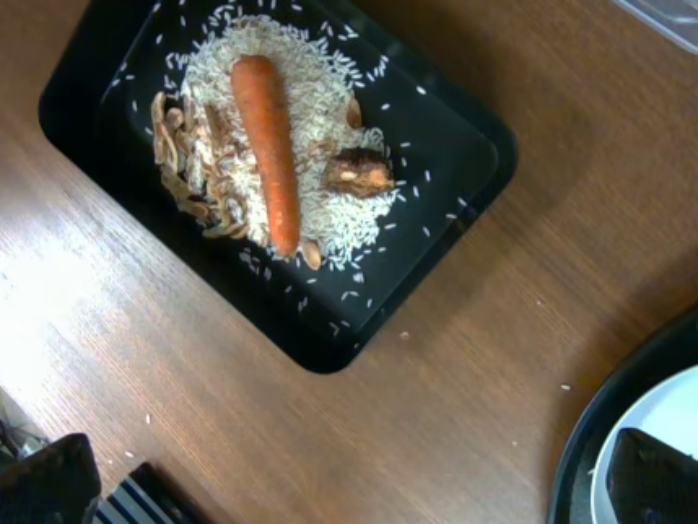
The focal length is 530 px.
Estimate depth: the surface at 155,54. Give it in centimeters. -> 37.0
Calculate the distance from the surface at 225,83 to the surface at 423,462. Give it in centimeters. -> 28.9
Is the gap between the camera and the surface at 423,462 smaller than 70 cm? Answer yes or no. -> Yes.
